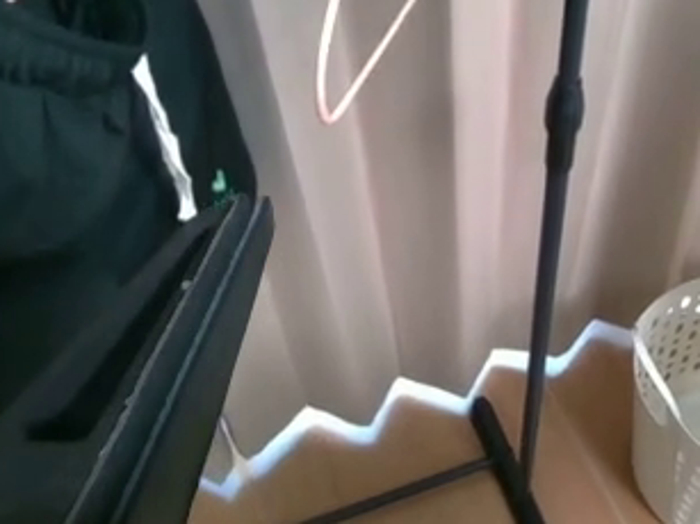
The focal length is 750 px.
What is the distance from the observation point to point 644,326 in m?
1.079

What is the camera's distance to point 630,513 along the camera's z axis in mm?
1187

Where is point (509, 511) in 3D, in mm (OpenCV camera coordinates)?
(267, 418, 1224)

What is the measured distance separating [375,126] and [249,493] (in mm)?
711

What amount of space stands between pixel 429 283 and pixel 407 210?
0.522 feet

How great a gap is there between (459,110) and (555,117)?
0.309 meters

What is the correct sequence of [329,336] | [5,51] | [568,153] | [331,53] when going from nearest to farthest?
[5,51] → [568,153] → [331,53] → [329,336]

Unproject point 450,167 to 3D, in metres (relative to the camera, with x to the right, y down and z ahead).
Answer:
(0.131, -0.123, 0.956)

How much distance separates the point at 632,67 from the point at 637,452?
0.608 m

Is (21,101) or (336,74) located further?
(336,74)

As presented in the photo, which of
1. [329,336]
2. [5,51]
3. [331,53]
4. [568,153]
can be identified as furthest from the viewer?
[329,336]

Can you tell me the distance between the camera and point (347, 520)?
1259 mm

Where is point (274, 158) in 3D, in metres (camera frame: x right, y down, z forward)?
(-0.082, -0.120, 0.880)

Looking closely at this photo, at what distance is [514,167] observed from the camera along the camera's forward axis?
106.8cm

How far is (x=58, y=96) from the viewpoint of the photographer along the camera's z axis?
505mm

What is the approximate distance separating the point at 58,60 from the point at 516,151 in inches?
27.23

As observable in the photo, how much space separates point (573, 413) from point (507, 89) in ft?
2.183

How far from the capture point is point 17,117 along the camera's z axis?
1.553 feet

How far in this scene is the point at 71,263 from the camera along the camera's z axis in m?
0.538

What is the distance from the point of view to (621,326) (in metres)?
1.420

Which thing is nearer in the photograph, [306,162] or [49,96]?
[49,96]

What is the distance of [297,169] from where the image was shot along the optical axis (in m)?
0.893

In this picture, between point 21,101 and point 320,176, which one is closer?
point 21,101
